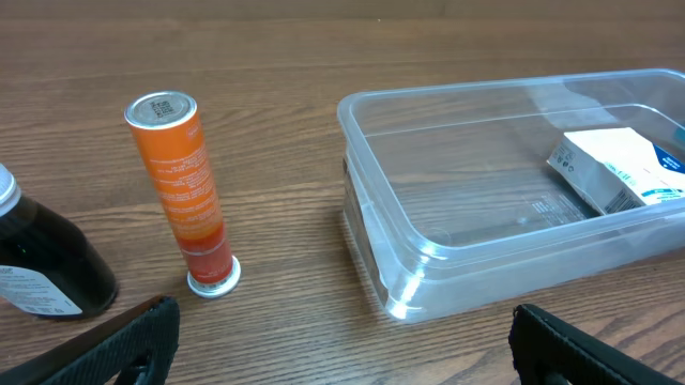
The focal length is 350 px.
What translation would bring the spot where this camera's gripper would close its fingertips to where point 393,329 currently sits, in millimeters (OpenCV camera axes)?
(33, 55, 130)

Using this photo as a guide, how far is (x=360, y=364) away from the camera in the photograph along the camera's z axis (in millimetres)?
209

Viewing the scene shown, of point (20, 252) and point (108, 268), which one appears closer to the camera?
point (20, 252)

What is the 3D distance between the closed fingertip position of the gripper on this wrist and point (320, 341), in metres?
0.14

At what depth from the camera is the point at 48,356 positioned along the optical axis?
6.1 cm

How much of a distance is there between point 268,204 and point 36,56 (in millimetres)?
368

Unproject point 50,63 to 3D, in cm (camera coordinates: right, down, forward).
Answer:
(-34.1, -15.1, 40.0)

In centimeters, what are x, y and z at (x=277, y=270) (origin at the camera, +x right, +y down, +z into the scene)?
(-4.7, 5.4, 24.7)

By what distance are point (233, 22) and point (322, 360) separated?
1.628 ft

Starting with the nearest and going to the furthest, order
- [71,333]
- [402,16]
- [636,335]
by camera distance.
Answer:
[71,333] → [636,335] → [402,16]

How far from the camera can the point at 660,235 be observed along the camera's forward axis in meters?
0.25

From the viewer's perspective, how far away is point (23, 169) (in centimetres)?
28.7

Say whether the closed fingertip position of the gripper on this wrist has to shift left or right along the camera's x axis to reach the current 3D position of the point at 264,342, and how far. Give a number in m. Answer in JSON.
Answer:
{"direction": "left", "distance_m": 0.048}

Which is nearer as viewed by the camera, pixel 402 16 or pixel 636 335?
pixel 636 335

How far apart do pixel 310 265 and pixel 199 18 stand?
0.46 meters

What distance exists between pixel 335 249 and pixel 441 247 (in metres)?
0.11

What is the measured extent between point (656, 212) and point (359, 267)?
0.19m

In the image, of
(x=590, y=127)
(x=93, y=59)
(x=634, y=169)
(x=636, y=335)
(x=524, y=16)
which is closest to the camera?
(x=636, y=335)

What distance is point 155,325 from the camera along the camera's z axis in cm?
8.5

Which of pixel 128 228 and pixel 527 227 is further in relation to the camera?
pixel 527 227

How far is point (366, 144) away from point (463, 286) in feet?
0.35

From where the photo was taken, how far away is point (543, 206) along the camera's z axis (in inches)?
12.34

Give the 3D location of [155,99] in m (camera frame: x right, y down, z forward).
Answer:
(-0.078, -0.039, 0.143)

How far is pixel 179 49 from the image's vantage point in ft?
1.47

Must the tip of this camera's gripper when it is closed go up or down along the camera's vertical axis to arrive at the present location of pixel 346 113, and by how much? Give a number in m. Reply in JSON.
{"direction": "up", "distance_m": 0.084}

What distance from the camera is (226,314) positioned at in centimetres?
22.1

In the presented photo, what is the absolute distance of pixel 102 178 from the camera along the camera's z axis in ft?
0.95
